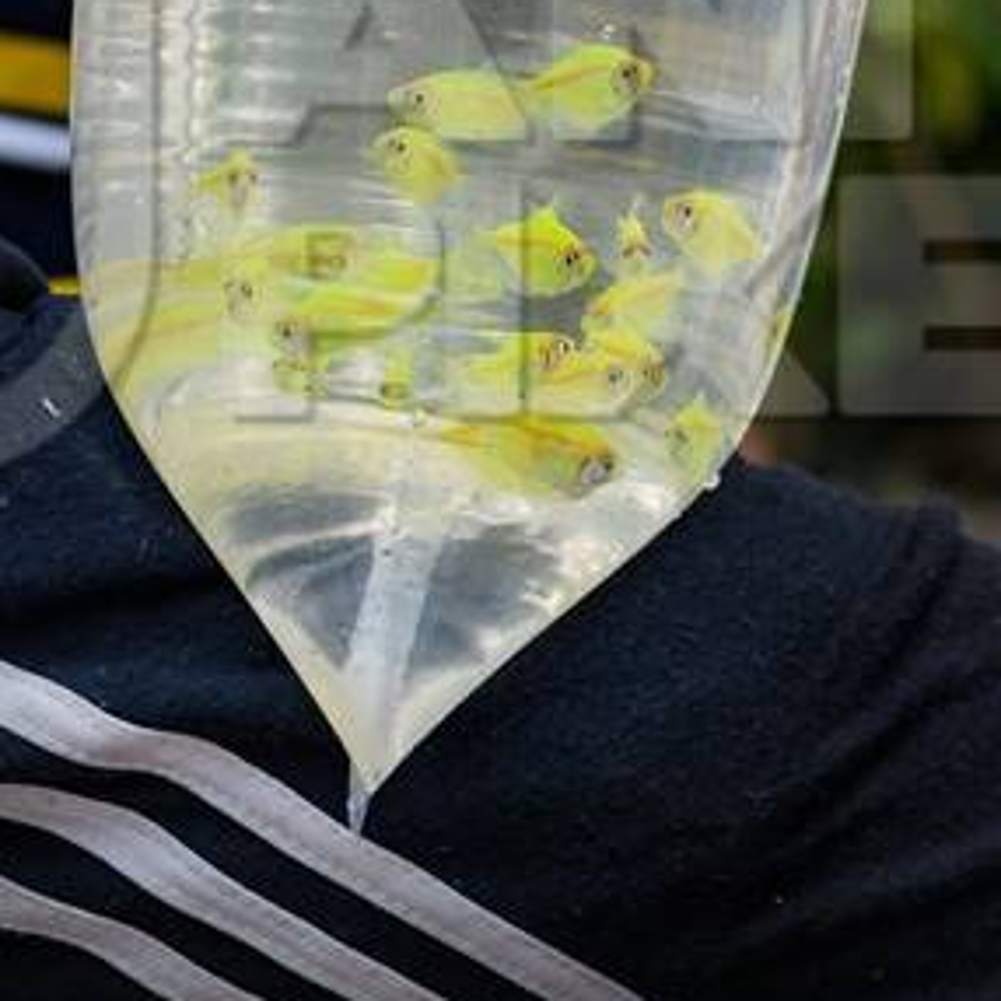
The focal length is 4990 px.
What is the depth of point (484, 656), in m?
1.000
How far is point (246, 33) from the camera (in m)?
1.035
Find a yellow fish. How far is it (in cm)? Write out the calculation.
Position in the image: (540, 453)
Endpoints: (442, 435), (614, 467)
Apparent size = sqrt((614 - 442)^2 + (467 - 435)^2) = 175 px
Physical size ≈ 3.5 cm
Distance from the camera = focal length * physical size / apparent size = 4990 * 3.5 / 175 = 99.8 cm
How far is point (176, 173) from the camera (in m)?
1.035
